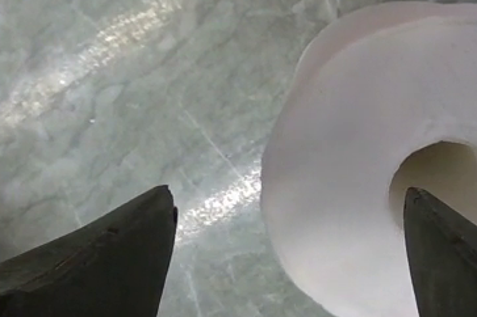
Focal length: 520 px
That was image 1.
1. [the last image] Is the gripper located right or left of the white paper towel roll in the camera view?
left
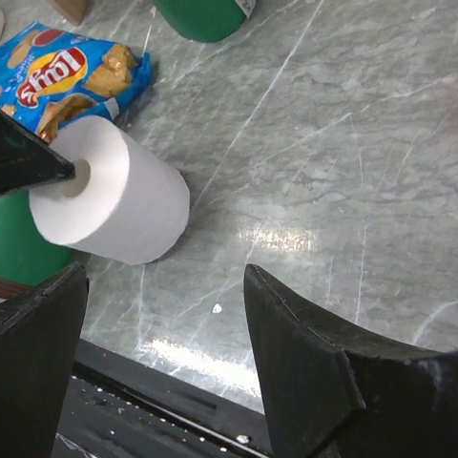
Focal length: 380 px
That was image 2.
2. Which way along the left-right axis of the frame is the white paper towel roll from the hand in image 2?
left
